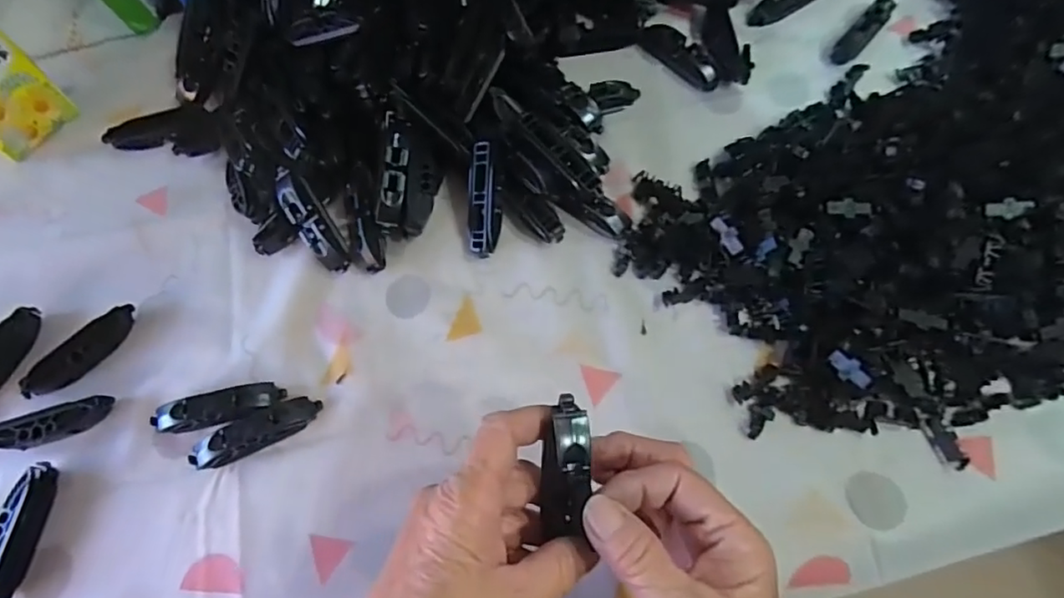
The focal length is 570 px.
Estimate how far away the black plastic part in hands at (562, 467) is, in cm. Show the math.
Opposite edges: (568, 393), (564, 536)
True size ≈ 6.4 cm
Size in pixels = √((568 - 564)² + (536 - 393)²) = 143 px
Depth = focal length × true size / size in pixels = 570 × 6.4 / 143 = 25.5 cm
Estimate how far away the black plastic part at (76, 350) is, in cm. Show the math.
Opposite edges: (22, 394), (135, 308)
True size ≈ 9.6 cm
Size in pixels = √((135 - 22)² + (394 - 308)²) = 142 px
Depth = focal length × true size / size in pixels = 570 × 9.6 / 142 = 38.5 cm
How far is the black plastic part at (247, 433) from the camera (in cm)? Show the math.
Opposite edges: (188, 462), (322, 402)
True size ≈ 9.1 cm
Size in pixels = √((322 - 188)² + (462 - 402)²) = 147 px
Depth = focal length × true size / size in pixels = 570 × 9.1 / 147 = 35.3 cm
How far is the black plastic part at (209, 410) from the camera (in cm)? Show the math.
Opposite edges: (150, 424), (286, 390)
True size ≈ 9.0 cm
Size in pixels = √((286 - 150)² + (424 - 390)²) = 140 px
Depth = focal length × true size / size in pixels = 570 × 9.0 / 140 = 36.6 cm
